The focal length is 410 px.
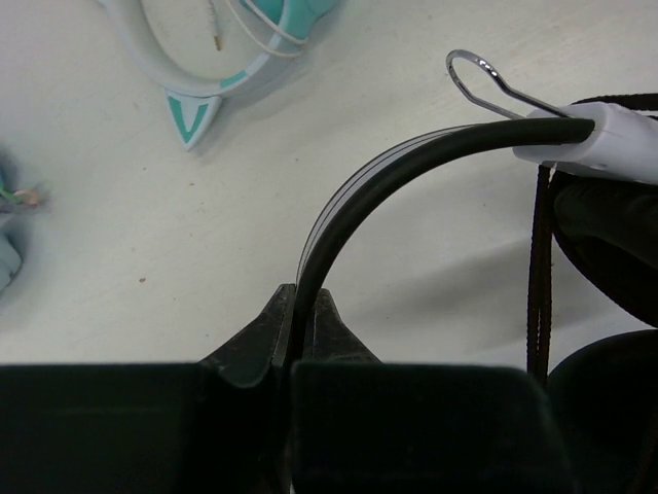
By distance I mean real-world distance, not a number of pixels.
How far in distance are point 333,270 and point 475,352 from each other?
4.91 inches

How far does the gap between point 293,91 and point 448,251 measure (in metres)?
0.165

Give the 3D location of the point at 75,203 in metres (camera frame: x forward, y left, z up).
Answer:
(0.375, 0.230, 0.045)

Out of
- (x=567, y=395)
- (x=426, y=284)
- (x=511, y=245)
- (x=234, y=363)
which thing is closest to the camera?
(x=234, y=363)

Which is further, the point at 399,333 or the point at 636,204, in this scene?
the point at 399,333

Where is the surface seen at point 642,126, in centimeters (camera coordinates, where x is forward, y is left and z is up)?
(11.4, -9.2, 3.6)

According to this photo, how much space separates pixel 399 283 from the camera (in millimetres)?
309

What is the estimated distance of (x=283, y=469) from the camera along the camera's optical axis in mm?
82

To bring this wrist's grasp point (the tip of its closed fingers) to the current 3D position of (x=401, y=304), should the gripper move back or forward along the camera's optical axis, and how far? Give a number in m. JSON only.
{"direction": "forward", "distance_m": 0.163}

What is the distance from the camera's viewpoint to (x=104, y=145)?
0.354 meters

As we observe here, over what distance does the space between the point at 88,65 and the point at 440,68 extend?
290 millimetres

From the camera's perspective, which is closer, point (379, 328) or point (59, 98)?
point (379, 328)

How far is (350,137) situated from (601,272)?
0.627ft

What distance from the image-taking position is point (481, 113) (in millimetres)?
271

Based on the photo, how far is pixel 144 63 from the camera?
0.983 feet

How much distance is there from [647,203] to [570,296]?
17.6 centimetres

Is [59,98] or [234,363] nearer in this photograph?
[234,363]

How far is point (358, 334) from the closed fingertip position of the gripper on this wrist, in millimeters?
188

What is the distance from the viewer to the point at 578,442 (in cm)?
15.8

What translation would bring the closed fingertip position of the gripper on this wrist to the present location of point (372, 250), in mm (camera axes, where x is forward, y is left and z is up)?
(160, -45, 17)

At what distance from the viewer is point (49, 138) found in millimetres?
368

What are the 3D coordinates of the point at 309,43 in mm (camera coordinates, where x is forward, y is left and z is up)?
(291, 8, 150)

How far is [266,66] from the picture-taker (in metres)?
0.265

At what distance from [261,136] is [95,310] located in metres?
0.244

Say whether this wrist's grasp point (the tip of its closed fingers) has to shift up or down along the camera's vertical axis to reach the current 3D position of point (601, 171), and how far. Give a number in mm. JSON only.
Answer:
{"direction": "up", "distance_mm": 41}

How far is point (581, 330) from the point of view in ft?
0.923

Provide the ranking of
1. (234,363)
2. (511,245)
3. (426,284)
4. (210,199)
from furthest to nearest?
1. (210,199)
2. (426,284)
3. (511,245)
4. (234,363)
